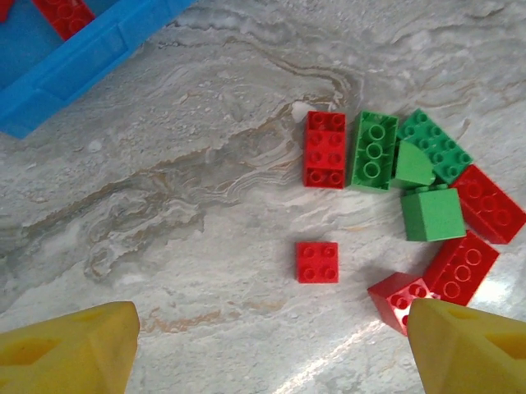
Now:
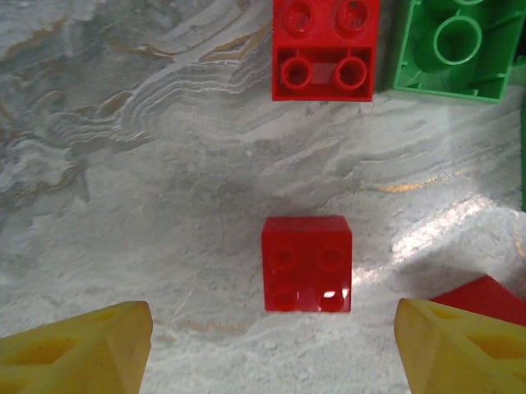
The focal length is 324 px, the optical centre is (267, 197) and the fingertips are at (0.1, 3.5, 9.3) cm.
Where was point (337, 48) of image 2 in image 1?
[329, 169]
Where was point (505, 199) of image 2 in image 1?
[399, 235]
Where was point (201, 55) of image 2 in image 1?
[269, 167]
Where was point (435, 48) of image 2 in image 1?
[364, 171]
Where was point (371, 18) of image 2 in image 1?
[343, 159]
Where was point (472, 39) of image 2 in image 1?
[376, 169]
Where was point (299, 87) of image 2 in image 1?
[317, 182]
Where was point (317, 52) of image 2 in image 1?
[321, 170]
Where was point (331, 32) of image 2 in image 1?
[327, 163]
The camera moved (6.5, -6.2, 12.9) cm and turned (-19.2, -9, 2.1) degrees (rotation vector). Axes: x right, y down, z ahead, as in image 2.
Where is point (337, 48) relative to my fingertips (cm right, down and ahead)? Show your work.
Same point in image 1: (329, 169)
Lens distortion: small
Corrected for the turn = (329, 169) rotated by (19.2, 9, -2.1) degrees = (390, 44)
Shift in x = 390 - 337 = 53 px
Pixels from centre = 390 - 267 = 123 px
Depth = (focal length * move right - pixels from centre * move ahead) / shift = (324 * 6.5 - 123 * 12.9) / 53 = (2106 - 1586.7) / 53 = 519.3 / 53 = 9.8 cm
Right of the camera = (x - centre x) * depth / focal length = (337 - 267) * 9.8 / 324 = 2.1 cm
Down from the camera = (y - centre y) * depth / focal length = (48 - 197) * 9.8 / 324 = -4.5 cm
From the fingertips = (right, down, depth) - fingertips = (2.1, -4.5, 9.8) - (0.1, 3.5, 9.3) = (2.0, -8.0, 0.5) cm
Between the fingers? no
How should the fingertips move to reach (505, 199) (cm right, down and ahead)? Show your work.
Same point in image 1: (399, 235)
Lens distortion: small
Corrected for the turn = (399, 235) rotated by (19.2, 9, -2.1) degrees = (466, 117)
Shift in y = 117 - 199 = -82 px
Pixels from centre = 117 - 197 = -80 px
Depth = (focal length * move down - pixels from centre * move ahead) / shift = (324 * (-6.2) - (-80) * 12.9) / (-82) = (-2008.8 - (-1032)) / (-82) = -976.8 / (-82) = 11.9 cm
Right of the camera: about 8.9 cm
Down from the camera: about 0.1 cm
From the fingertips = (right, down, depth) - fingertips = (8.9, 0.1, 11.9) - (0.1, 3.5, 9.3) = (8.8, -3.4, 2.6) cm
Between the fingers? no
